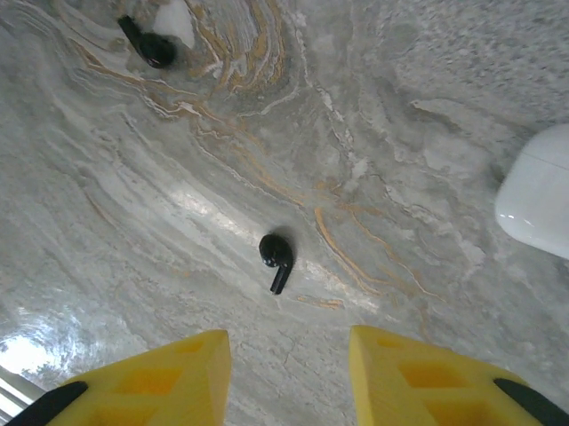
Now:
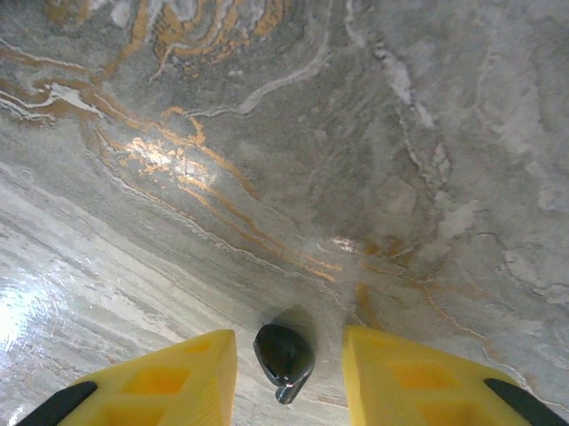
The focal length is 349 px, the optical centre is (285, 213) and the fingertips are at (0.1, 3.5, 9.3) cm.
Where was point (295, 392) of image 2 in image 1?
[281, 283]
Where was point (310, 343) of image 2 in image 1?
[291, 250]
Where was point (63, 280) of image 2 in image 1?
[159, 210]
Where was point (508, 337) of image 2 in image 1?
[398, 242]
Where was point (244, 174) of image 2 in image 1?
[261, 144]
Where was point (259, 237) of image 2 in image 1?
[266, 179]
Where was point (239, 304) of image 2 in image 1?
[253, 223]
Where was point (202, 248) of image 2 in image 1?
[237, 186]
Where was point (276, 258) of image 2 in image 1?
[274, 192]
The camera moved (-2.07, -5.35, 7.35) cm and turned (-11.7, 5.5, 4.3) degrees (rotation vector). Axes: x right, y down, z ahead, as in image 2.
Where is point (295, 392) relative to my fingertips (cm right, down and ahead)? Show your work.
Same point in image 1: (281, 283)
Lens distortion: small
With the camera's turn undone = (281, 283) rotated by (11.7, -5.5, -4.3) degrees = (250, 212)
Parallax in y = 212 − 392 = -180 px
Pixels from centre = 212 − 213 = -1 px
Depth = (focal length × move down − pixels from centre × move ahead) ÷ parallax = (349 × (-5.35) − (-1) × 7.35) ÷ (-180) = (-1867.15 − (-7.35)) ÷ (-180) = -1859.8 ÷ (-180) = 10.3 cm
Right of the camera = (x − centre x) × depth ÷ focal length = (295 − 285) × 10.3 ÷ 349 = 0.3 cm
Down from the camera = (y − centre y) × depth ÷ focal length = (392 − 213) × 10.3 ÷ 349 = 5.3 cm
From the fingertips = (right, down, depth) − fingertips = (0.3, 5.3, 10.3) − (0.1, 3.5, 9.3) = (0.2, 1.8, 1.0) cm
Would the fingertips close on that exact spot? no
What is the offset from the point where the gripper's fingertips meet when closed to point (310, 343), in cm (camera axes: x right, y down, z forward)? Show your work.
Same point in image 1: (291, 250)
Lens distortion: small
With the camera's turn undone = (291, 250) rotated by (11.7, -5.5, -4.3) degrees = (257, 179)
Parallax in y = 179 − 343 = -164 px
Pixels from centre = 179 − 213 = -34 px
Depth = (focal length × move down − pixels from centre × move ahead) ÷ parallax = (349 × (-5.35) − (-34) × 7.35) ÷ (-164) = (-1867.15 − (-249.9)) ÷ (-164) = -1617.25 ÷ (-164) = 9.9 cm
Right of the camera = (x − centre x) × depth ÷ focal length = (310 − 285) × 9.9 ÷ 349 = 0.7 cm
Down from the camera = (y − centre y) × depth ÷ focal length = (343 − 213) × 9.9 ÷ 349 = 3.7 cm
From the fingertips = (right, down, depth) − fingertips = (0.7, 3.7, 9.9) − (0.1, 3.5, 9.3) = (0.6, 0.2, 0.6) cm
Would the fingertips close on that exact spot? yes
